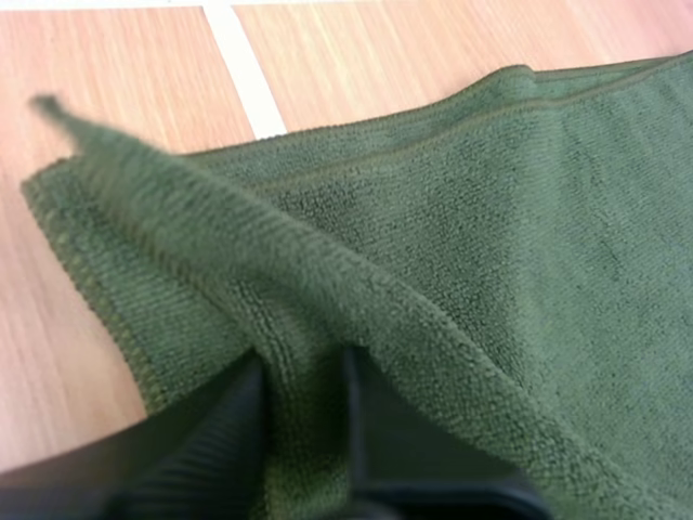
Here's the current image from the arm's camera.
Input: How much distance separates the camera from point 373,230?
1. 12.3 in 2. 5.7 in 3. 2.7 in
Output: 2
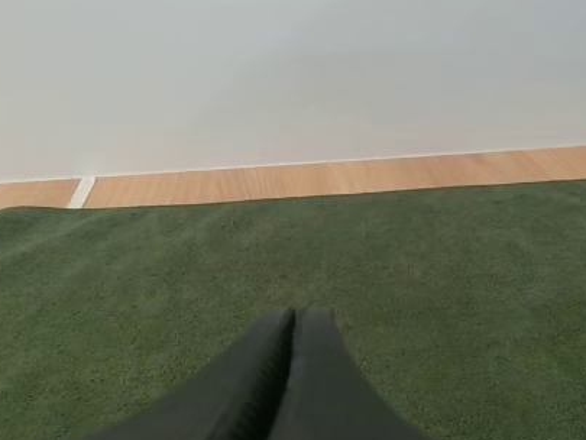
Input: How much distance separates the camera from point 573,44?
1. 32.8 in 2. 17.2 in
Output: 2
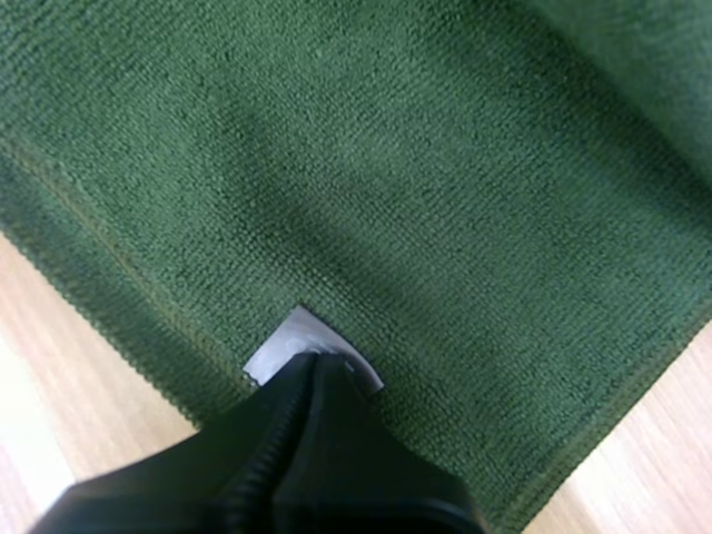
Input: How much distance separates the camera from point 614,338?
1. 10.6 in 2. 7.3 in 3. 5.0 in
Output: 3
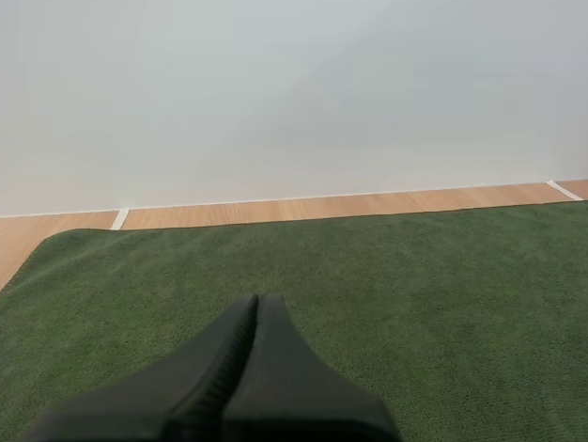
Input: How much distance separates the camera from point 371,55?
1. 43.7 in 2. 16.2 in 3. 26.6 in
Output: 2
